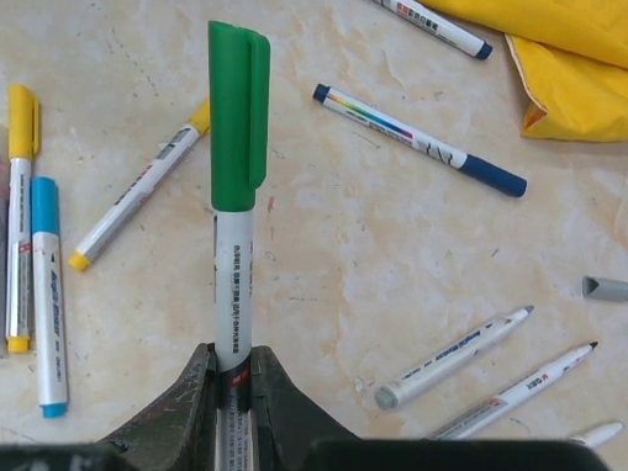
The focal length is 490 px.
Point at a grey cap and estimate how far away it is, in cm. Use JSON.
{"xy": [603, 289], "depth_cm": 29.0}
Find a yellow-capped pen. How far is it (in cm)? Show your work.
Position in the image: (22, 104)
Edges: (21, 352), (24, 87)
Span in the image = √((24 - 21)² + (352 - 87)²) = 265 px
Actual span ≈ 14.0 cm
Distance = focal length × actual span / span in the image = 490 × 14.0 / 265 = 25.9 cm
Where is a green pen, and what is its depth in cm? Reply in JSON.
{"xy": [239, 53], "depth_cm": 10.3}
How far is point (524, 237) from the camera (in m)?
0.298
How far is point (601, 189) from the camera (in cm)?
31.3
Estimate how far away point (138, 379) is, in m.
0.249
